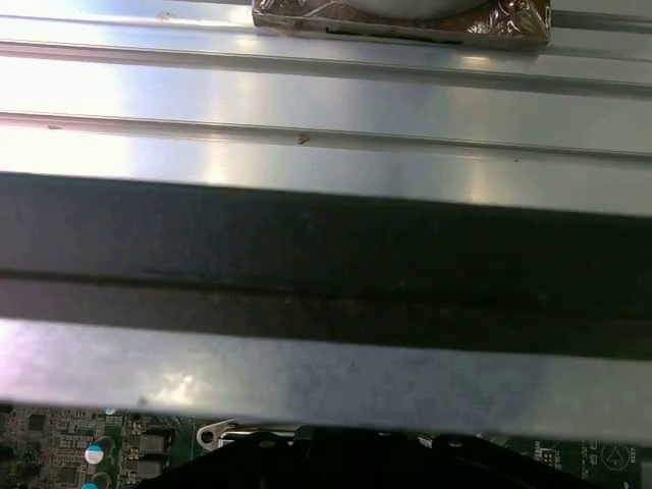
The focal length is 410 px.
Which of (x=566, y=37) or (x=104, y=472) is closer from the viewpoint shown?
(x=104, y=472)

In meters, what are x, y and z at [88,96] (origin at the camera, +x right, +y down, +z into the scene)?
(-0.128, -0.083, 0.217)

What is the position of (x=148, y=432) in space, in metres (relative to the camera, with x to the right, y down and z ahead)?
(-0.075, 0.079, 0.172)

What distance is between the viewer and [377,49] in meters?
0.220

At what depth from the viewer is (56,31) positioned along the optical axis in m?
0.219

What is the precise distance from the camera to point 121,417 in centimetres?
17.4

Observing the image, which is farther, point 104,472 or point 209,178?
point 209,178

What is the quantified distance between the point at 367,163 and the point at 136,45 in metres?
0.142

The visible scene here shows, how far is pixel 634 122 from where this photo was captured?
21.9 centimetres

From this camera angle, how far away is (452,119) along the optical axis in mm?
219

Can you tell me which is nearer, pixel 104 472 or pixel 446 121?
pixel 104 472

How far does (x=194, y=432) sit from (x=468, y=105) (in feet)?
0.698

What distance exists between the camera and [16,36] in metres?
0.218

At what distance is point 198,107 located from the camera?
218 millimetres

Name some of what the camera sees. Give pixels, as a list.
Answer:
- case wall (326, 265)

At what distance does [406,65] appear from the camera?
22.0 centimetres

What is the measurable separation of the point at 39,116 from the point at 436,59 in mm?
218

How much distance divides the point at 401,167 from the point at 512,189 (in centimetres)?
6.1
